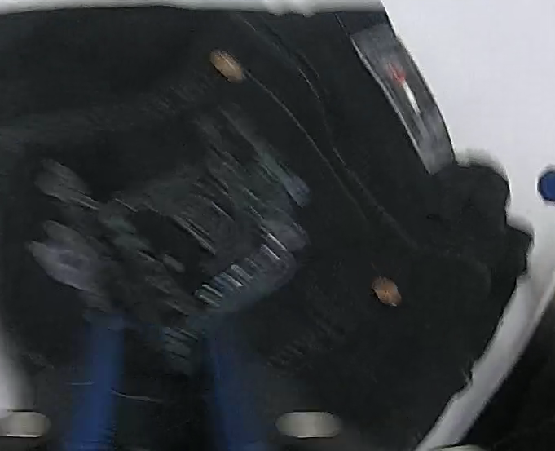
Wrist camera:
So how far is the spot at pixel (x=499, y=155) from the spot at pixel (x=45, y=427)? (Unit: cm)
Answer: About 43 cm.
More than 100 cm between the camera and the spot at pixel (x=470, y=68)? (yes/no)
Answer: No
Estimate the camera's range to the spot at pixel (x=513, y=207). (Unit: cm)
Answer: Approximately 39 cm.
Which of these two is further from the camera: the spot at pixel (x=45, y=427), the spot at pixel (x=470, y=50)?
Answer: The spot at pixel (x=470, y=50) is the farther one.
Estimate how far from the lens the spot at pixel (x=499, y=155) is. (Unit: cm)
Answer: Around 42 cm.
